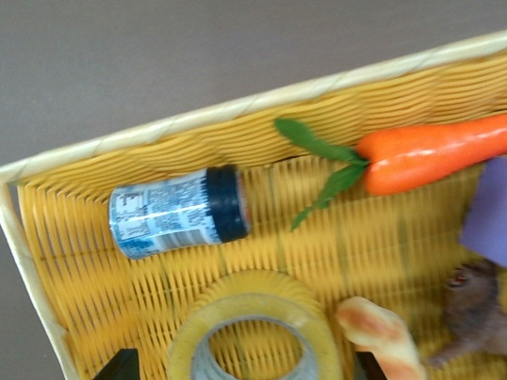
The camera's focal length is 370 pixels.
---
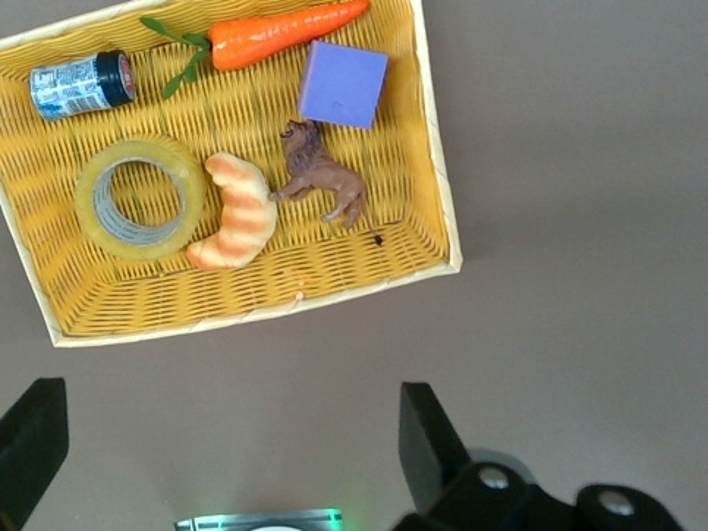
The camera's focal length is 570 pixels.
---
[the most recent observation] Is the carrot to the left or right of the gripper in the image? left
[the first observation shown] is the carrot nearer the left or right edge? right
